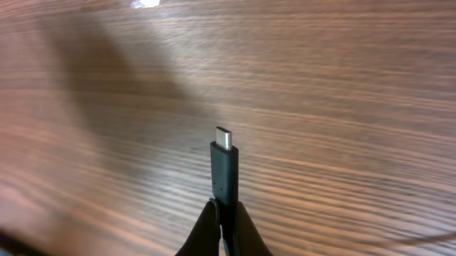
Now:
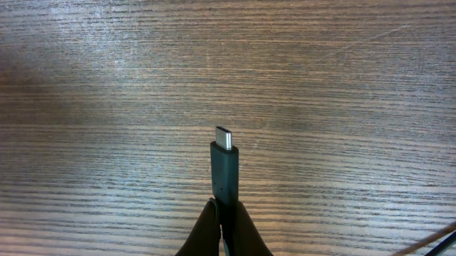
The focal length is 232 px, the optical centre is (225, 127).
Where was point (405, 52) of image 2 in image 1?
out of view
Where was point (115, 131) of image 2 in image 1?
[241, 111]
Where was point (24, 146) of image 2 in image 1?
[168, 116]
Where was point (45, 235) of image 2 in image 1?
[164, 188]
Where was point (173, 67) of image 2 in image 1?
[302, 63]
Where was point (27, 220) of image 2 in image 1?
[154, 174]
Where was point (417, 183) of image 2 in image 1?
out of view
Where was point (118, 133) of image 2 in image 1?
[243, 113]
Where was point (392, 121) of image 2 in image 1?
out of view
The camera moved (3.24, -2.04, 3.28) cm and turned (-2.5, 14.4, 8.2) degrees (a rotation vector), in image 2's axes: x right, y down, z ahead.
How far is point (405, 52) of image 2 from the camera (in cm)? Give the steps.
Match in image 1: out of view, so can't triangulate
Depth ≈ 10.8 cm
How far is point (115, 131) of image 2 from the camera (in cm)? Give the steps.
Match in image 1: (241, 111)
Lens distortion: small
With the camera's turn undone = (241, 111) rotated by (2.5, -14.4, -8.2) degrees = (179, 103)
Disparity in x = 179 − 115 = 64 px
Pixels from centre = 179 − 225 = -46 px
Depth = (focal length × move right − pixels from centre × move ahead) ÷ disparity = (232 × 3.24 − (-46) × 3.28) ÷ 64 = (751.68 − (-150.88)) ÷ 64 = 902.56 ÷ 64 = 14.1 cm
